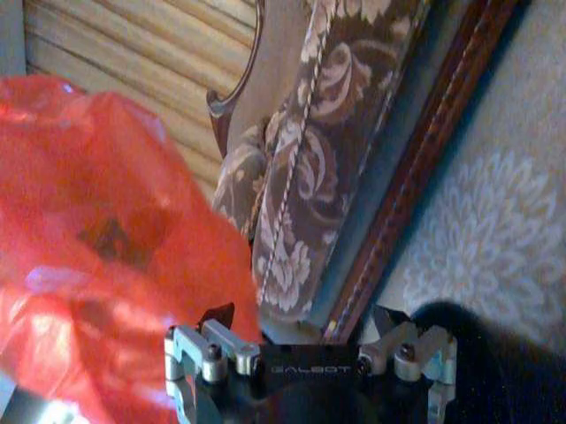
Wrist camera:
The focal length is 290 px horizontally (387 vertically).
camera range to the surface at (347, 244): 87 cm.
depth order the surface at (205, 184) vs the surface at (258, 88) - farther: The surface at (205, 184).
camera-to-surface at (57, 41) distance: 218 cm.
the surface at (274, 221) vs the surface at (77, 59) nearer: The surface at (274, 221).
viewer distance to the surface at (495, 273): 59 cm.
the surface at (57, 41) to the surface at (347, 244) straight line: 258 cm.
